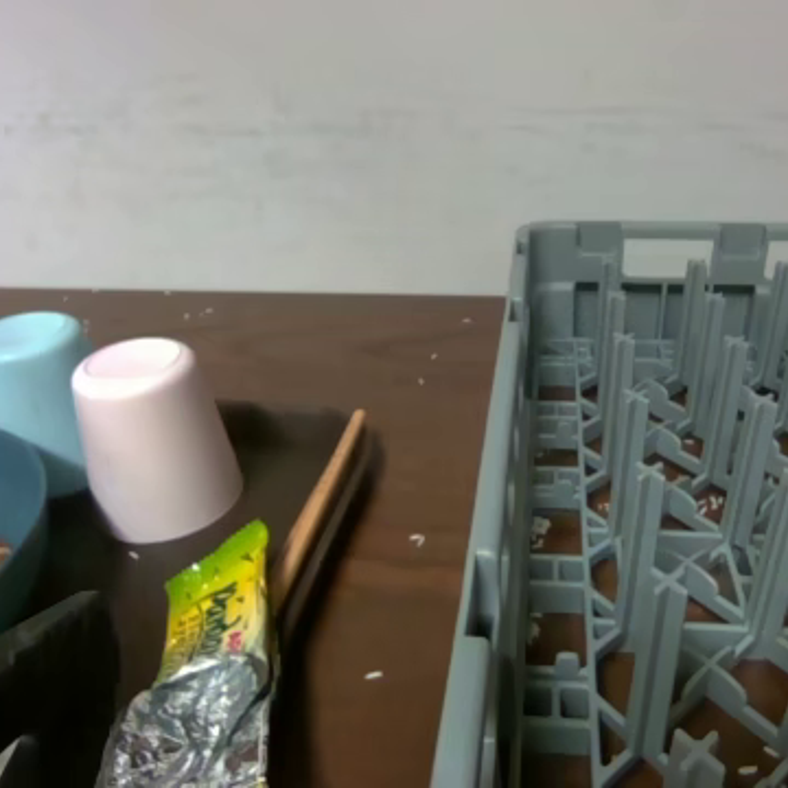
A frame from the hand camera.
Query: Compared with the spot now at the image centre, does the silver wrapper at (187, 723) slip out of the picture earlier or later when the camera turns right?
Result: earlier
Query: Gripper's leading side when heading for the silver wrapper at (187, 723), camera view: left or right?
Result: left
